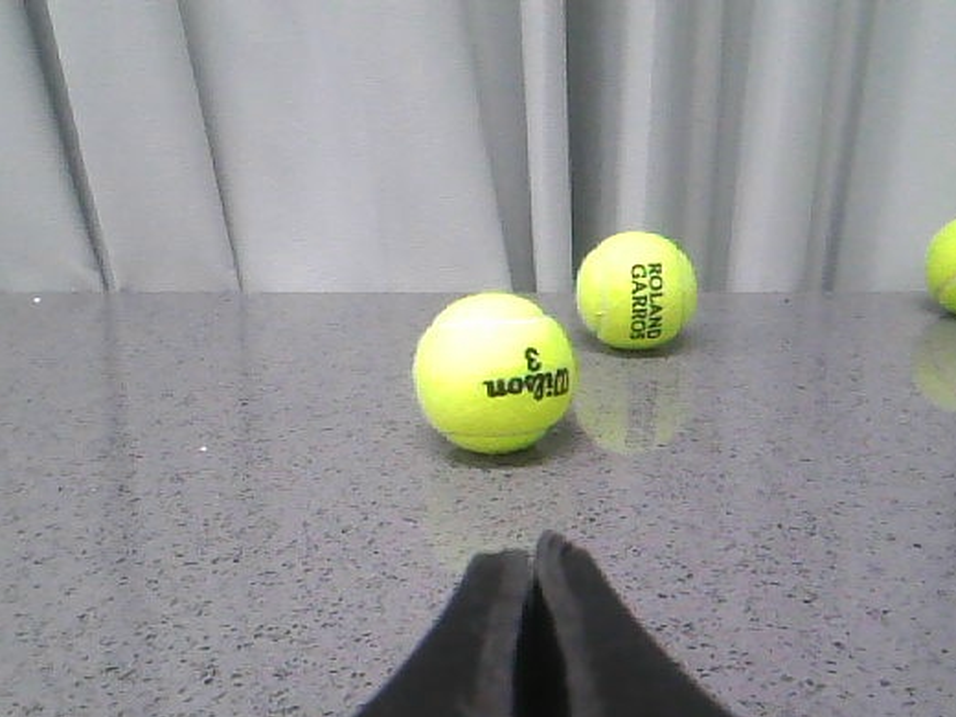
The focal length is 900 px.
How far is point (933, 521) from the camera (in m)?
0.331
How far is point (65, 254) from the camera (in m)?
0.654
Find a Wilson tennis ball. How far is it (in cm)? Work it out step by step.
Pixel: (493, 363)
Opposite edges: (436, 429), (548, 317)
Span in the image = sqrt((548 - 436)^2 + (429 - 317)^2) = 158 px
Real span ≈ 6.5 cm
Distance from the camera = focal length * real span / span in the image = 900 * 6.5 / 158 = 37.0 cm
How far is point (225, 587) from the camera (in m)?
0.298
